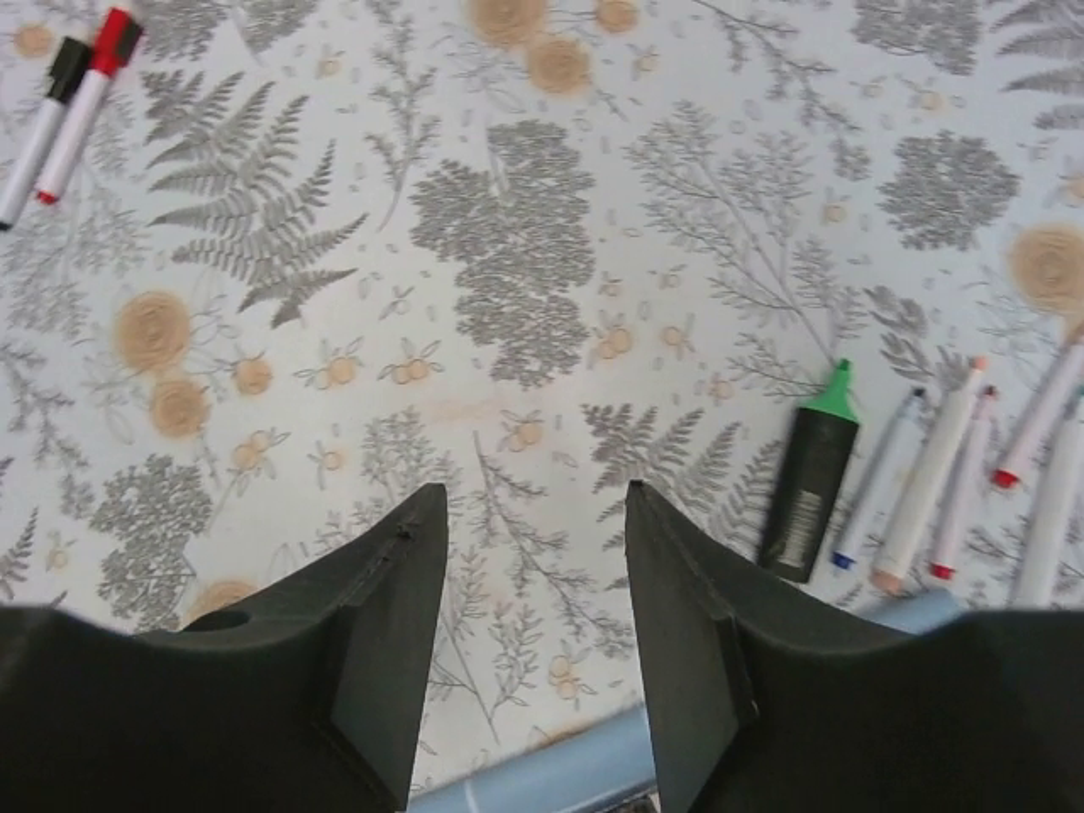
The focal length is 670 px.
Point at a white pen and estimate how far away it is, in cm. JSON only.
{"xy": [908, 524], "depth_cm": 28.6}
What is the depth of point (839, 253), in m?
0.307
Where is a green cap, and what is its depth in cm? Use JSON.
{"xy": [830, 402], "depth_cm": 28.7}
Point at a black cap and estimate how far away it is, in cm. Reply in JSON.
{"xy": [73, 58], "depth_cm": 33.0}
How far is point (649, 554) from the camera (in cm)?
11.4
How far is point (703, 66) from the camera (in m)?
0.321
